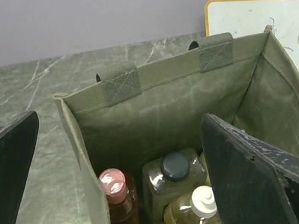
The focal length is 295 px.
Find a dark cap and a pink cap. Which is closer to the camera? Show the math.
Dark cap: pixel (174, 165), depth ≈ 35.1 cm
Pink cap: pixel (114, 186), depth ≈ 31.7 cm
Comparison: 31.7 < 35.1
Closer to the camera: pink cap
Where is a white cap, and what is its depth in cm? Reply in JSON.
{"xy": [204, 201], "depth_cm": 31.9}
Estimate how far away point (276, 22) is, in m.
0.611
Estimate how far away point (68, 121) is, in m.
0.259
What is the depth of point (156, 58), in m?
0.724
